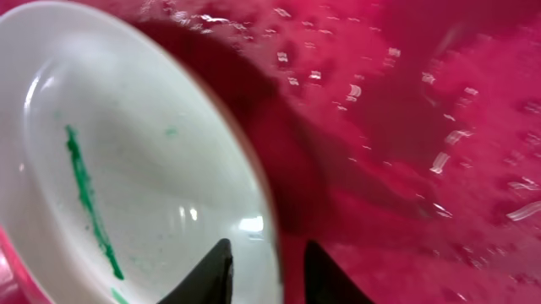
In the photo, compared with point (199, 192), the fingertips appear lower.
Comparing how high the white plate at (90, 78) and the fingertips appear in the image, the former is higher.
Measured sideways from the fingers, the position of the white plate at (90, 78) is 3.1 in left.
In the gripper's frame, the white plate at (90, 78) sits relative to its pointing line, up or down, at 2.0 in up.
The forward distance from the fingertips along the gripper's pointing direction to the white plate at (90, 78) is 2.0 in.
